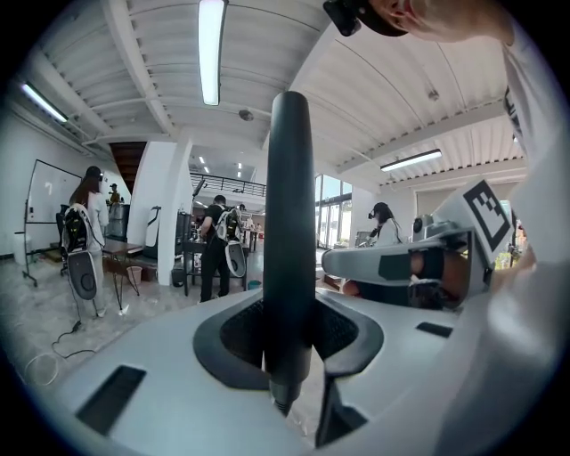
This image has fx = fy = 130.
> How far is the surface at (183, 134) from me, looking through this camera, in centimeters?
181.0 cm.
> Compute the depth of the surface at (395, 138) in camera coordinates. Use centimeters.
164.8 cm.
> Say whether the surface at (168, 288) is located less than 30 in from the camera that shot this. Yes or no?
No.
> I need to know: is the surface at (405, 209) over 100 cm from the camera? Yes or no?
Yes.
